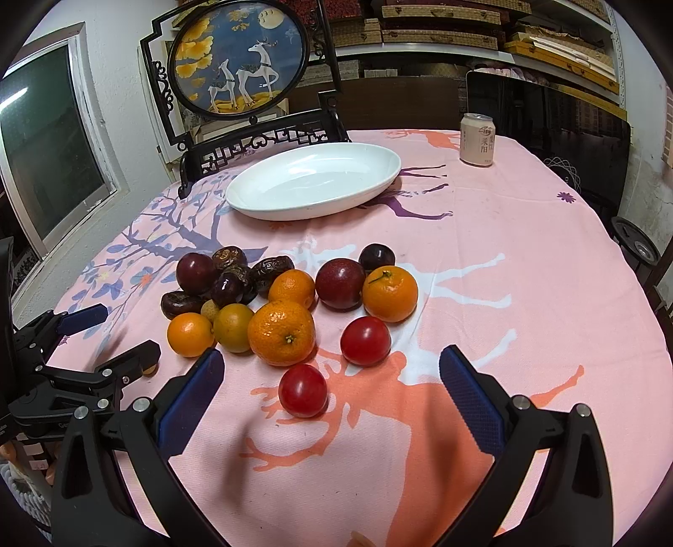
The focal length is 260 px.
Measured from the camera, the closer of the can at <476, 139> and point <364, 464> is point <364, 464>.
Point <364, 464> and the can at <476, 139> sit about 46.4 cm from each other.
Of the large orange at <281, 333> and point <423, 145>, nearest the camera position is the large orange at <281, 333>.
